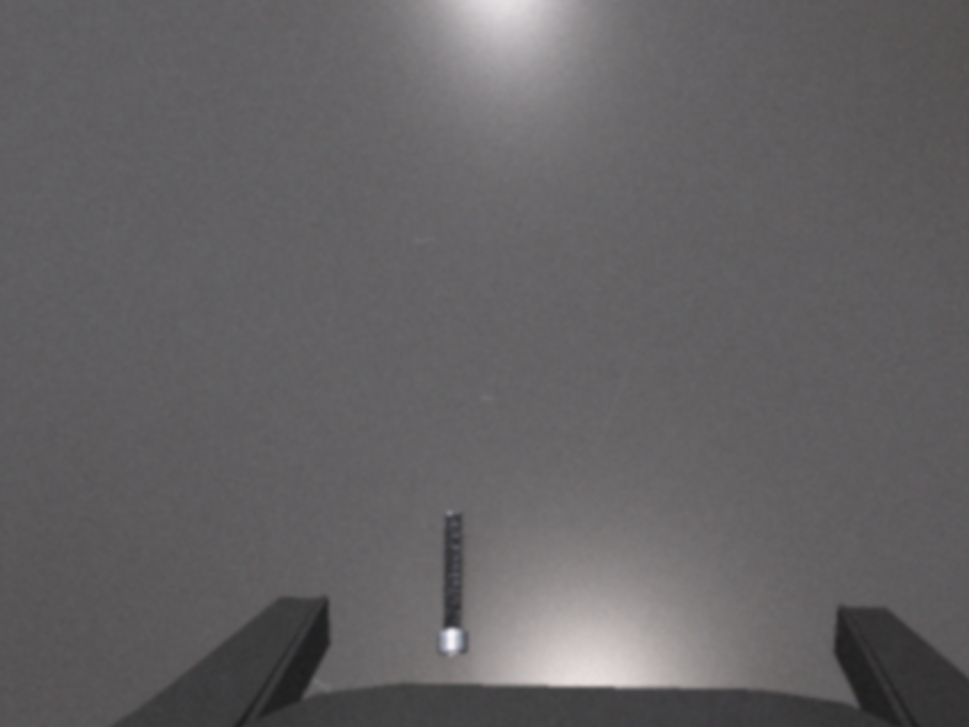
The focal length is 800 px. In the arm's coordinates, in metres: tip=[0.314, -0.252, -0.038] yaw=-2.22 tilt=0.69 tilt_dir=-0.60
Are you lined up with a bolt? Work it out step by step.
Bolt: at (453, 590)
Going straight down, the gripper lands at: (589, 650)
Offset right in the picture ≈ -0.028 m
Offset up in the picture ≈ 0.010 m
Picture right, in the arm's axes = (cos(yaw), sin(yaw)) = (cos(-2.22), sin(-2.22)) = (-0.605, -0.797)
Picture up, in the arm's axes = (-sin(yaw), cos(yaw)) = (0.797, -0.605)
Move = offset right × picture right + offset up × picture up = -0.028 × (-0.605, -0.797) + 0.010 × (0.797, -0.605) = (0.025, 0.016) m
Goal = tip + move = (0.314, -0.252) + (0.025, 0.016) = (0.339, -0.236) m
Distance to move = √(0.025² + 0.016²) = 0.030 m
Lined up (within 0.02 m)? 0.030 ≥ 0.02, so no
